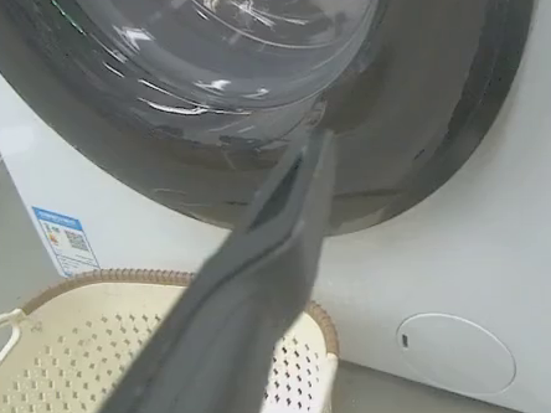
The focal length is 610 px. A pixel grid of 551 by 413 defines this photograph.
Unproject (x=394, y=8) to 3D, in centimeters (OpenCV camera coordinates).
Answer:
(6.5, -11.4, 33.6)

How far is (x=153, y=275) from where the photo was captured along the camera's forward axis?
0.62m

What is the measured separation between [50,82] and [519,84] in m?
0.39

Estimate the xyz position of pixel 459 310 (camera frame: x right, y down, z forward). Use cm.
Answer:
(15.6, 9.2, 52.1)

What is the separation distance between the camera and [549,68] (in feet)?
1.11

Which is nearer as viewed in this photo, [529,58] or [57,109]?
[529,58]

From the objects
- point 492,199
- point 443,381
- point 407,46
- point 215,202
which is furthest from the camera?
point 443,381

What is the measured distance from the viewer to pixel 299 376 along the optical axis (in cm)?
62.0

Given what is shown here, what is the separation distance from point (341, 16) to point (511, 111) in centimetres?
14.8

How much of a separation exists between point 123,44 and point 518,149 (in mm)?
337

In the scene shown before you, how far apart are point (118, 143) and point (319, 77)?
18.2 centimetres

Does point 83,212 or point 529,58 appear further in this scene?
point 83,212

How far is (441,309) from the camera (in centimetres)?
53.2

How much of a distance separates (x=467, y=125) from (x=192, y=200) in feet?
0.85

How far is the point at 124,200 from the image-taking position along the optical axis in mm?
661

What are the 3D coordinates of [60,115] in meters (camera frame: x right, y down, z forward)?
(-0.178, -0.079, 0.566)

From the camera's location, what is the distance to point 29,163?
0.70 metres

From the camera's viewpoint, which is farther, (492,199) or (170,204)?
(170,204)

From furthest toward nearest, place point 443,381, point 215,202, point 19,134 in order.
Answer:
point 19,134 → point 443,381 → point 215,202

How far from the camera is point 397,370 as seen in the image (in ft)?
2.05

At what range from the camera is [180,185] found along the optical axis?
0.53 metres

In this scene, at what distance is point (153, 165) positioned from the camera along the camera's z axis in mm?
533

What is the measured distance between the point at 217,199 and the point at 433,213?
17.1cm
